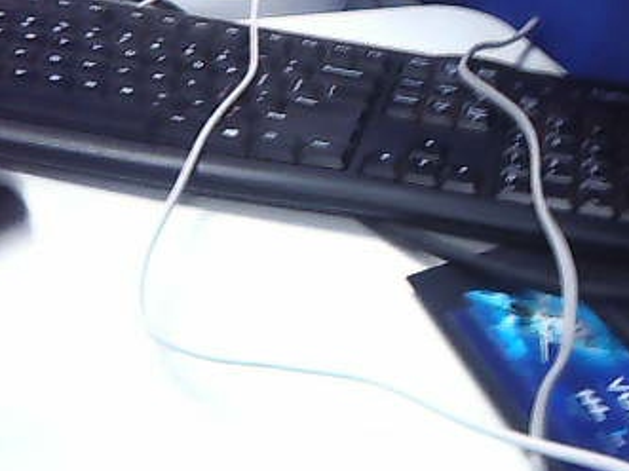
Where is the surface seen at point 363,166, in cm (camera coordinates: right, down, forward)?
(2.4, -3.3, 41.2)

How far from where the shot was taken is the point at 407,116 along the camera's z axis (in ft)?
1.457

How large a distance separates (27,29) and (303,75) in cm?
16.0

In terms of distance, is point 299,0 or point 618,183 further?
point 299,0

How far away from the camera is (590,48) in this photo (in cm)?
53.4

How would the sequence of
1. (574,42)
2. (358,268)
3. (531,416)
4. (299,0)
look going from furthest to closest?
(299,0), (574,42), (358,268), (531,416)

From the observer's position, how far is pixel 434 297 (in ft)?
1.191

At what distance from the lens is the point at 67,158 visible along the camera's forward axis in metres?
0.430

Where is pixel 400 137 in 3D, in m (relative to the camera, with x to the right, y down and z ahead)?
(0.042, -0.048, 0.429)

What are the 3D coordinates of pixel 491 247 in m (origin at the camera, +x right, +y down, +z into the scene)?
(0.081, 0.005, 0.390)

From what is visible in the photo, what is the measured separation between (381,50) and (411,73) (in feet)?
0.103

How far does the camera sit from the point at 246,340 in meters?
0.357

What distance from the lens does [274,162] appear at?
417mm

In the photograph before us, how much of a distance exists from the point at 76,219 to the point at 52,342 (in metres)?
0.083

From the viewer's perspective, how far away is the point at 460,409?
0.326 meters

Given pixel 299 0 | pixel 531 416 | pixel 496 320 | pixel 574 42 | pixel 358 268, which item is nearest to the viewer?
pixel 531 416

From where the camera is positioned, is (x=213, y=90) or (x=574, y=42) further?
(x=574, y=42)

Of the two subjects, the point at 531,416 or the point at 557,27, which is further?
the point at 557,27

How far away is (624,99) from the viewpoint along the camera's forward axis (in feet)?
1.516

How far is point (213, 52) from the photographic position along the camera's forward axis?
0.496 meters

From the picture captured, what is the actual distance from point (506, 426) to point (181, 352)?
13.2 centimetres

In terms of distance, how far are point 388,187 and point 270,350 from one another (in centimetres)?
9.9

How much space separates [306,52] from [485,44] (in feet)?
0.472
